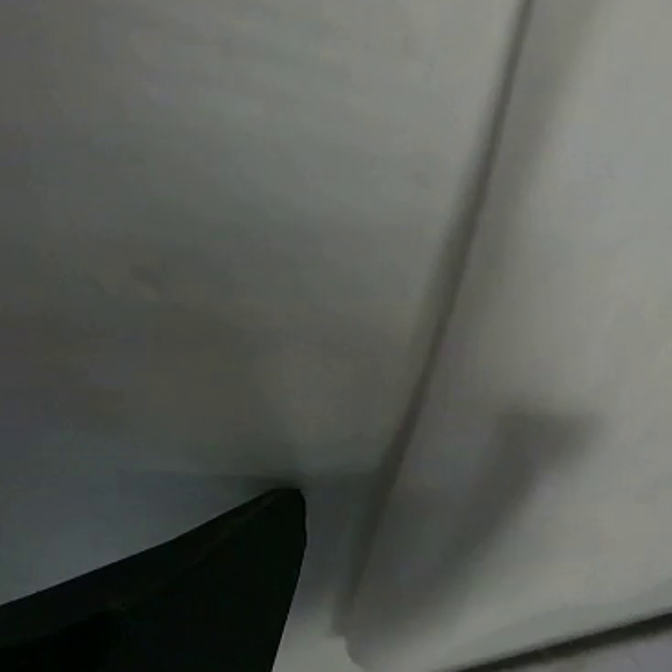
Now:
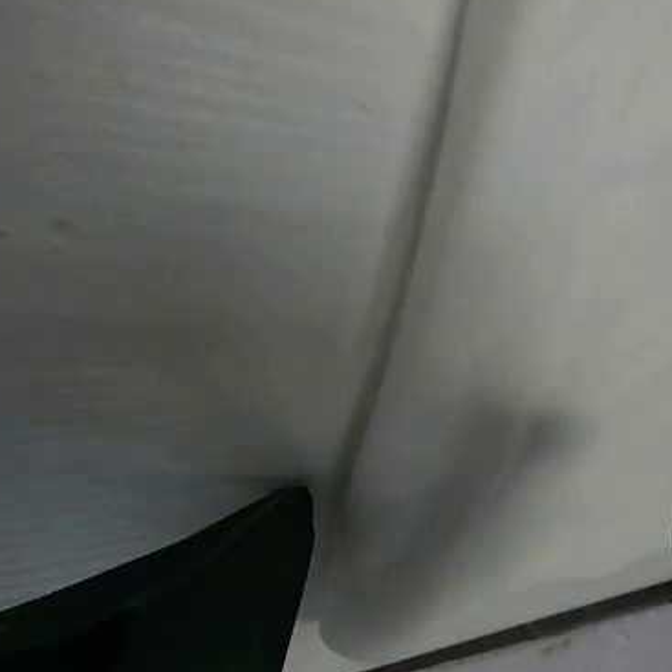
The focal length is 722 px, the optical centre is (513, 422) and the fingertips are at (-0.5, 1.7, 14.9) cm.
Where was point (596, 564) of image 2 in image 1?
[611, 590]
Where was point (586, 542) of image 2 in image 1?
[603, 568]
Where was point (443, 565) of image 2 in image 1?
[466, 584]
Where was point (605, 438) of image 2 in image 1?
[624, 466]
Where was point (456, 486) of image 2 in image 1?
[489, 497]
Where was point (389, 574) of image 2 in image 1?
[415, 591]
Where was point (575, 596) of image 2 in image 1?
[590, 620]
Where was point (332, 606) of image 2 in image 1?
[360, 621]
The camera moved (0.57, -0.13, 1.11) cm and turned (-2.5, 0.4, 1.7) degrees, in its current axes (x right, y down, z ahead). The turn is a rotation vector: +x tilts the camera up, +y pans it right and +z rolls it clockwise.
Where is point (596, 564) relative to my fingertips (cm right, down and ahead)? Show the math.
Match in image 1: (611, 590)
Lens distortion: small, but the point shifts too little to triangulate reliably
Estimated depth ≈ 23.4 cm
Right of the camera = (x - centre x) * depth / focal length = (596 - 513) * 23.4 / 722 = 2.7 cm
Down from the camera = (y - centre y) * depth / focal length = (564 - 422) * 23.4 / 722 = 4.6 cm
From the fingertips = (right, down, depth) - fingertips = (2.7, 4.6, 23.4) - (-0.5, 1.7, 14.9) = (3.2, 2.9, 8.5) cm
Between the fingers? no
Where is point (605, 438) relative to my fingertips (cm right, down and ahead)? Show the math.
Match in image 1: (624, 466)
Lens distortion: small, but the point shifts too little to triangulate reliably
Estimated depth ≈ 19.0 cm
Right of the camera = (x - centre x) * depth / focal length = (605 - 513) * 19.0 / 722 = 2.4 cm
Down from the camera = (y - centre y) * depth / focal length = (438 - 422) * 19.0 / 722 = 0.4 cm
From the fingertips = (right, down, depth) - fingertips = (2.4, 0.4, 19.0) - (-0.5, 1.7, 14.9) = (2.9, -1.3, 4.1) cm
Between the fingers? no
